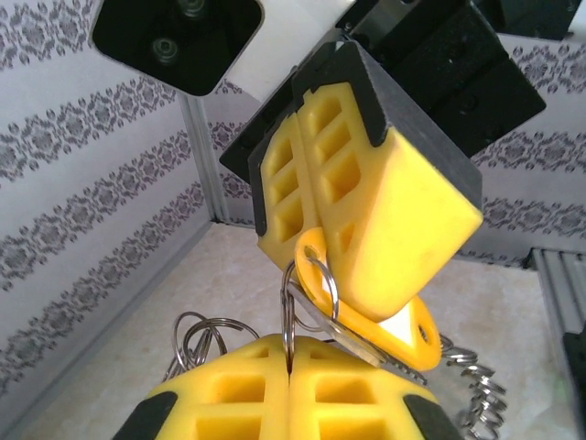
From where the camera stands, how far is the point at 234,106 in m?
0.791

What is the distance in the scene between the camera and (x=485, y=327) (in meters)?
0.574

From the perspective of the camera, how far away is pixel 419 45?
0.374 feet

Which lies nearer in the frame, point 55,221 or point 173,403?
point 173,403

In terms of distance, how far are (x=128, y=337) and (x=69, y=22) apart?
524mm

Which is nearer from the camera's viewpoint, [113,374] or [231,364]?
[231,364]

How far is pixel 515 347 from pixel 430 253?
0.585 metres

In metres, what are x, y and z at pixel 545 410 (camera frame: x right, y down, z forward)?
(0.334, 0.242, 0.461)

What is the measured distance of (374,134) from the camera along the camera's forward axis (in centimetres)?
8.0

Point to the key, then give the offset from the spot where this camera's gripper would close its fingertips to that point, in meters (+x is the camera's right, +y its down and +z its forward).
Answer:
(407, 332), offset (0.027, -0.009, -0.010)

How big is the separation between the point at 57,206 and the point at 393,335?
634mm

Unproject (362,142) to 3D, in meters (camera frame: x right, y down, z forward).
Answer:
(0.017, -0.019, 0.083)

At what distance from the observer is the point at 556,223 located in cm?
66.8

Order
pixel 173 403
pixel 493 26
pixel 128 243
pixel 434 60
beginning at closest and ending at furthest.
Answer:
1. pixel 173 403
2. pixel 434 60
3. pixel 493 26
4. pixel 128 243

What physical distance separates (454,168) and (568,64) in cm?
62.4

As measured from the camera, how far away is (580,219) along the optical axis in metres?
0.647

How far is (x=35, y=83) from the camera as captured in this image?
0.518m

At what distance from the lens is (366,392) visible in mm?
69
